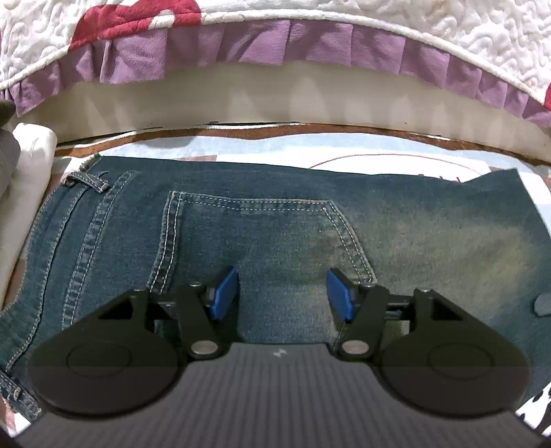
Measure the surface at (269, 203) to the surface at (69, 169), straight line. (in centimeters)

29.0

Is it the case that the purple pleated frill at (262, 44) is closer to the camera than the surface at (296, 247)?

No.

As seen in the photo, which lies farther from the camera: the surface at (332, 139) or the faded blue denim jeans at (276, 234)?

surface at (332, 139)

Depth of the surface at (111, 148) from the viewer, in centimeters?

27.3

